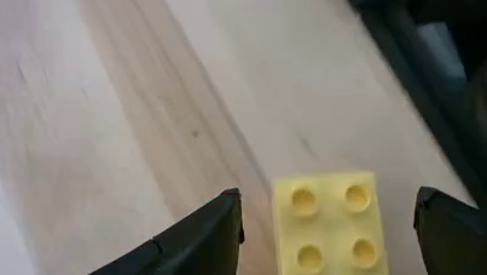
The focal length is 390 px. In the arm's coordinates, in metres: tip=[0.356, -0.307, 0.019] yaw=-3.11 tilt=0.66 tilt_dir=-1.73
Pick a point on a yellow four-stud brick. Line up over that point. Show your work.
Yellow four-stud brick: pixel (328, 231)
Going straight down, the gripper lands at: (324, 209)
Offset right in the image ~ 0.001 m
Offset up in the image ~ -0.007 m
Image right, in the arm's axes = (cos(yaw), sin(yaw)) = (cos(-3.11), sin(-3.11)) = (-1.000, -0.032)
Image up, in the arm's axes = (-sin(yaw), cos(yaw)) = (0.032, -1.000)
Move = offset right * image right + offset up * image up = 0.001 * (-1.000, -0.032) + (-0.007) * (0.032, -1.000) = (-0.001, 0.007) m
New position = tip + move = (0.356, -0.307) + (-0.001, 0.007) = (0.355, -0.300) m
Length of the move = sqrt((-0.001)**2 + 0.007**2) = 0.007 m
Lined up before the move (within 0.02 m)? 0.007 < 0.02, so yes
